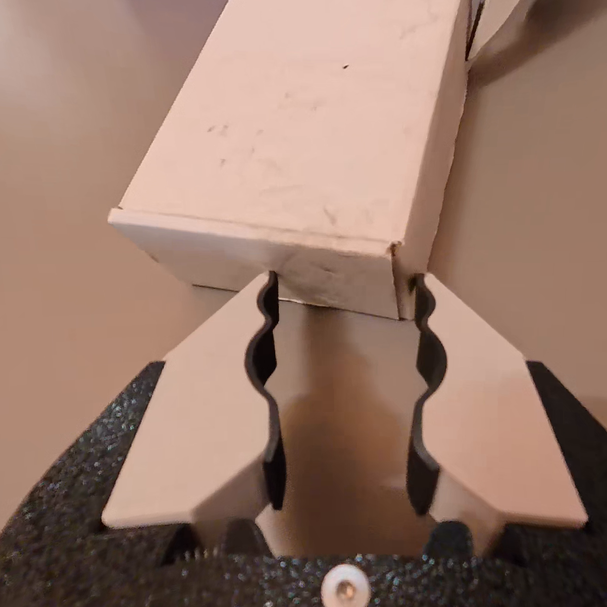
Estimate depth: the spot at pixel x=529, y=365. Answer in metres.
About 0.087 metres
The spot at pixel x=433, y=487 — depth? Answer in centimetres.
About 6.8 centimetres
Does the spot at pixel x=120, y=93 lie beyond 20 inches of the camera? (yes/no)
No
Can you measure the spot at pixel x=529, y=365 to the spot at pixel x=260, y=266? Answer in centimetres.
About 9.8 centimetres
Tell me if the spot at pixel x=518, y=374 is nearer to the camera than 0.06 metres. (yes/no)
No
